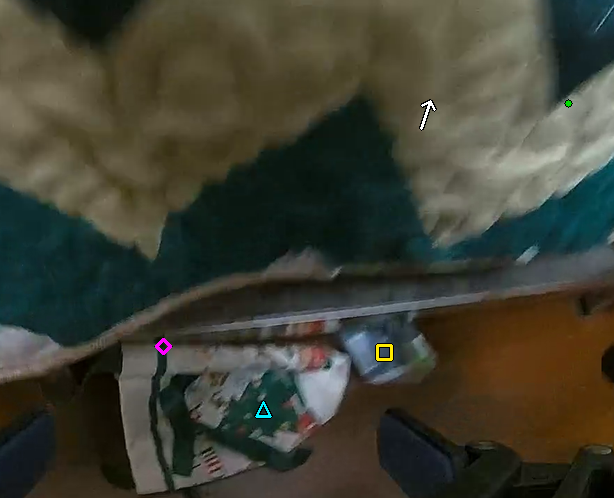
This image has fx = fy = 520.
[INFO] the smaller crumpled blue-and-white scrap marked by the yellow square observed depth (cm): 44.5
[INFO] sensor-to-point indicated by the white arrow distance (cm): 15.0
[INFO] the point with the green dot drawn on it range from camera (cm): 16.2
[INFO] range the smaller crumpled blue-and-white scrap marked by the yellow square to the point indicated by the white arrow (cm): 32.5
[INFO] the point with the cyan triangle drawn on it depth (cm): 39.8
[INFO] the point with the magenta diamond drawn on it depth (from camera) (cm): 32.0
